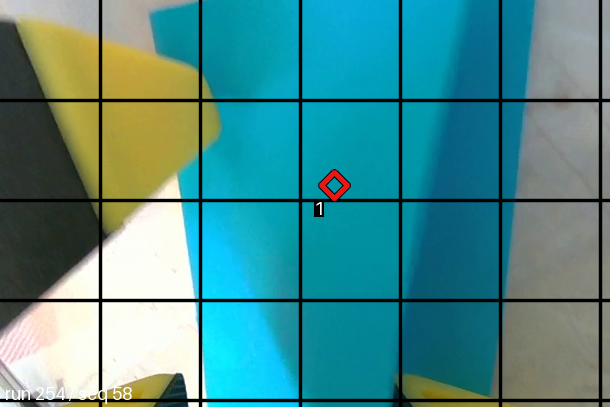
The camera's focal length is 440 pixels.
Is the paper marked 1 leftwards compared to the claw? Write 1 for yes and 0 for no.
0
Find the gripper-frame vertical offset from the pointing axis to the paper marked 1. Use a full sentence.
To bring the jaws onto the paper marked 1 vertically in the wrist view, the gripper should travel 4.0 cm up.
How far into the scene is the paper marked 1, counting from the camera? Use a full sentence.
As far as I can tell, the paper marked 1 is 9.3 cm from the camera.
